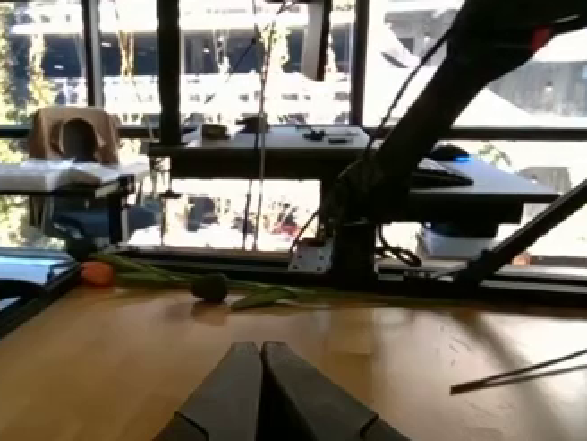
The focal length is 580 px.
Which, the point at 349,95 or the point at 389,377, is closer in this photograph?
the point at 389,377

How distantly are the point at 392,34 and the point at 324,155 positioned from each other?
8.147ft

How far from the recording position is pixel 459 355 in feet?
1.96

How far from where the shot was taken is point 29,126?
3397 mm

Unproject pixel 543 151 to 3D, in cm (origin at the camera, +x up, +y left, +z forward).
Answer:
(35.6, -130.6, 333.8)

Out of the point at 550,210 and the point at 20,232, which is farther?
the point at 20,232

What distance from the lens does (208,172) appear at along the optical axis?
1158 millimetres

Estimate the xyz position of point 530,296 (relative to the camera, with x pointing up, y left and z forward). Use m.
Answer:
(-0.097, -0.290, 0.762)

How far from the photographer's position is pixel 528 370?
57.5 centimetres

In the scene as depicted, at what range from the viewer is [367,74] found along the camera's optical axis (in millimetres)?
3443

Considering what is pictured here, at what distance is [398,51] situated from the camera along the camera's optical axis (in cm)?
339.3

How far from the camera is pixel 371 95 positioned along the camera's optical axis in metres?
3.46

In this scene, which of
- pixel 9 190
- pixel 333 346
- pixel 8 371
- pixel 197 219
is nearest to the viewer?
pixel 8 371

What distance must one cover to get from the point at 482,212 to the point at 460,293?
0.47m

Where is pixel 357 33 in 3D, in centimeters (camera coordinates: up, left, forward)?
(102.6, -33.2, 337.2)

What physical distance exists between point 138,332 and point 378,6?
10.177 feet

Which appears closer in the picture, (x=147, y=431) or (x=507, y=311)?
(x=147, y=431)

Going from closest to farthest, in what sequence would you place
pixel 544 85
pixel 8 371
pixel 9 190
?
pixel 8 371 → pixel 9 190 → pixel 544 85

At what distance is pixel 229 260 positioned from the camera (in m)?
0.83

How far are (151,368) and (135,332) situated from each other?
0.09 meters

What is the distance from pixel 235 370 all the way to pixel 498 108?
11.254ft

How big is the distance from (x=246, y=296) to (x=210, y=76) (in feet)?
9.11

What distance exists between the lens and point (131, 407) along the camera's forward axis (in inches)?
18.03
